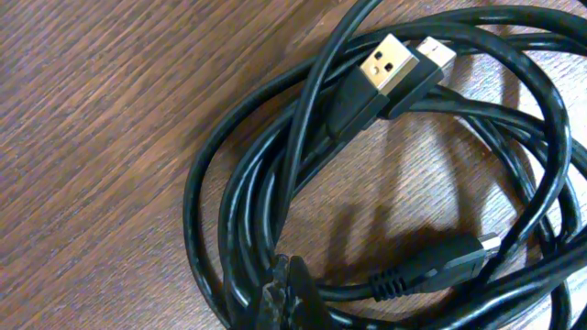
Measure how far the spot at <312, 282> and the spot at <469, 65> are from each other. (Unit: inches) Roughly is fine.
4 inches.
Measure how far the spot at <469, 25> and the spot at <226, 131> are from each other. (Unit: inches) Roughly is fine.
4 inches.
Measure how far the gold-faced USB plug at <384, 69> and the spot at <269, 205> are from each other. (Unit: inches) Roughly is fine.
2 inches.
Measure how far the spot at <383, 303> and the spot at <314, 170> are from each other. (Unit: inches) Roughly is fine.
3 inches.
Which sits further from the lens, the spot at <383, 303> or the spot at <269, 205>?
The spot at <383, 303>.
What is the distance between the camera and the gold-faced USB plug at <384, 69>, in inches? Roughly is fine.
3 inches.
